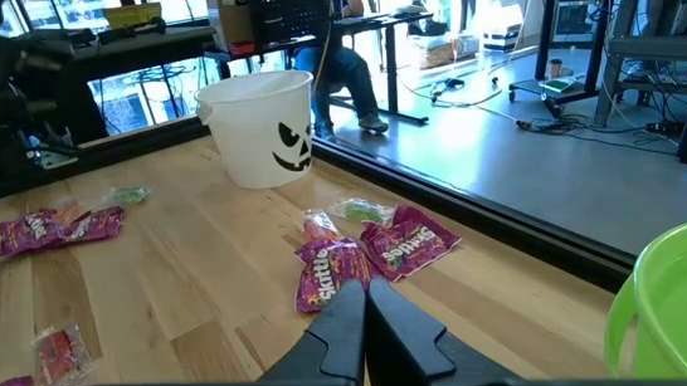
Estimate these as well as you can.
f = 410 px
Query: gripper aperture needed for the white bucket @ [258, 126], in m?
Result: 0.120 meters.
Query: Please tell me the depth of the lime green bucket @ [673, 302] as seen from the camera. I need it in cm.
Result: 16.7 centimeters.
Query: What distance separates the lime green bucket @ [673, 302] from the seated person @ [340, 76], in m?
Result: 3.239 meters.
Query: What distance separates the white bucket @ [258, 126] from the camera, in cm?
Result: 46.5 centimeters.
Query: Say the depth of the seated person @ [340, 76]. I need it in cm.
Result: 317.3 centimeters.
